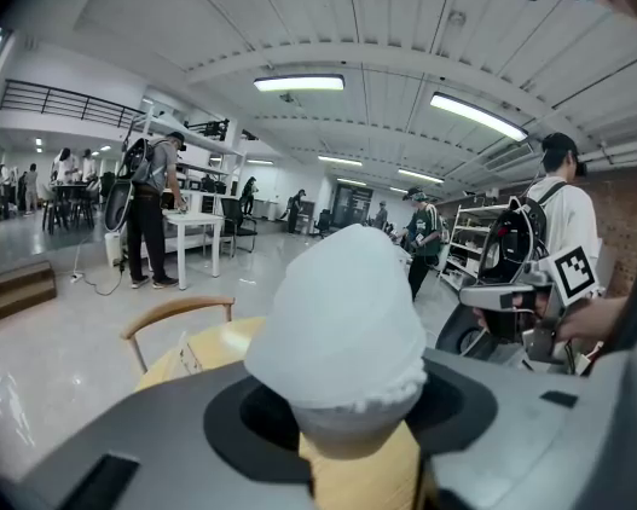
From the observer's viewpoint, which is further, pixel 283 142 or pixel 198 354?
pixel 283 142

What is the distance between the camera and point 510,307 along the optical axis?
0.504ft

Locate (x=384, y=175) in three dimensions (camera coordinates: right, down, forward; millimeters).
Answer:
(1845, -2288, 4737)

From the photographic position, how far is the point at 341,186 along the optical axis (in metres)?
5.08

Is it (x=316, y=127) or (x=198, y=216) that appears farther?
(x=316, y=127)

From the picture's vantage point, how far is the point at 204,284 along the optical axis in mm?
2038

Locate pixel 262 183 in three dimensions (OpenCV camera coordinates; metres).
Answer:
(-1.726, -2.179, 5.363)

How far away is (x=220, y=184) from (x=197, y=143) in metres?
0.83

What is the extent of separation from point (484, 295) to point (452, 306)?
3.30 meters

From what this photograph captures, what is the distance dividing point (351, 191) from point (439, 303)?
12.425 feet

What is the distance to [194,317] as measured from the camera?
147.7 centimetres

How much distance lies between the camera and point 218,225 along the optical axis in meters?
2.09

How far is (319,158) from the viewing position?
4.87m

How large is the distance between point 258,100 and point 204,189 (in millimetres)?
1937

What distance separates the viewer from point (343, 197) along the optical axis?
513.3 centimetres

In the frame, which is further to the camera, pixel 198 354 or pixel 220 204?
pixel 220 204

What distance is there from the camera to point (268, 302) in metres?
1.99

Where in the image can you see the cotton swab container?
(336, 311)
